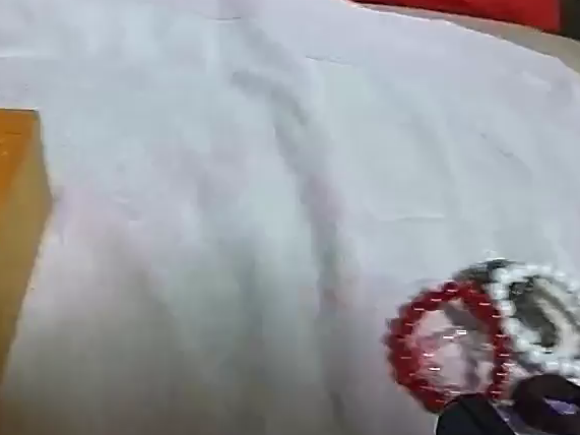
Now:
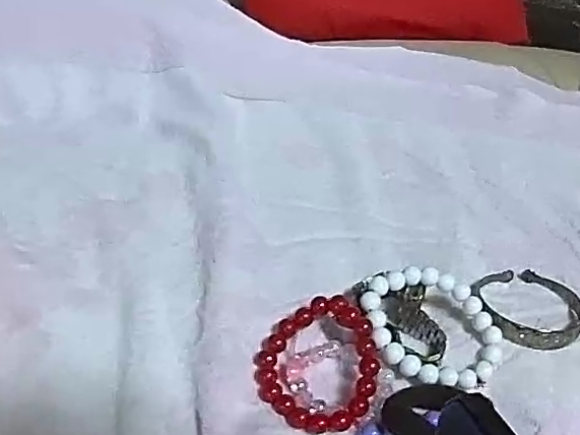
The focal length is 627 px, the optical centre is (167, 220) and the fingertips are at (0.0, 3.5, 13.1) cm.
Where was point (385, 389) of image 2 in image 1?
[511, 377]
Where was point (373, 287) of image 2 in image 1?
[495, 276]
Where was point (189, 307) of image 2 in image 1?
[307, 279]
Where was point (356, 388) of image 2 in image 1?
[488, 375]
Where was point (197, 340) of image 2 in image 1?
[321, 316]
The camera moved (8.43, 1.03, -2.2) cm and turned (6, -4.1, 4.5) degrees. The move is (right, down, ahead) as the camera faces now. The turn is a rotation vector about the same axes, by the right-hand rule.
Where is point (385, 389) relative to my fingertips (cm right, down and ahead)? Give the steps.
Match in image 1: (511, 377)
Lens distortion: too large to triangulate
Depth by eye: about 25.5 cm
Right of the camera: about 9.5 cm
Down from the camera: about 7.4 cm
From the fingertips = (right, down, depth) - fingertips = (9.5, 7.4, 25.5) - (0.0, 3.5, 13.1) = (9.5, 3.9, 12.4) cm
Between the fingers? no
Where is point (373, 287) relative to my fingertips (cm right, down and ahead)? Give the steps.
Match in image 1: (495, 276)
Lens distortion: too large to triangulate
Depth by eye: about 27.8 cm
Right of the camera: about 9.5 cm
Down from the camera: about 3.1 cm
From the fingertips = (right, down, depth) - fingertips = (9.5, 3.1, 27.8) - (0.0, 3.5, 13.1) = (9.5, -0.4, 14.7) cm
Between the fingers? no
